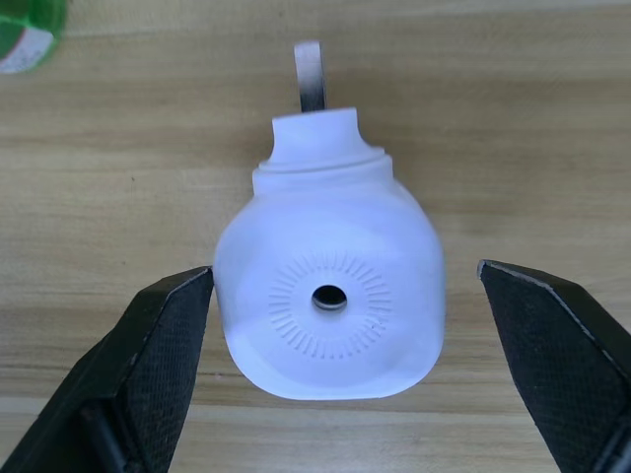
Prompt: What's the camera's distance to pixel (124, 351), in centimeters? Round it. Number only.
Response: 6

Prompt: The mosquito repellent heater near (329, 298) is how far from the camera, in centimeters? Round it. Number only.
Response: 10

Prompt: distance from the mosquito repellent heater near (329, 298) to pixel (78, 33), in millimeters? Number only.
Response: 108

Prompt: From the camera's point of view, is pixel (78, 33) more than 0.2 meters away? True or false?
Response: False

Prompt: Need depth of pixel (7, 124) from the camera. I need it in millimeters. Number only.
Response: 121

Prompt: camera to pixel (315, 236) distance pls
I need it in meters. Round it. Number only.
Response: 0.09

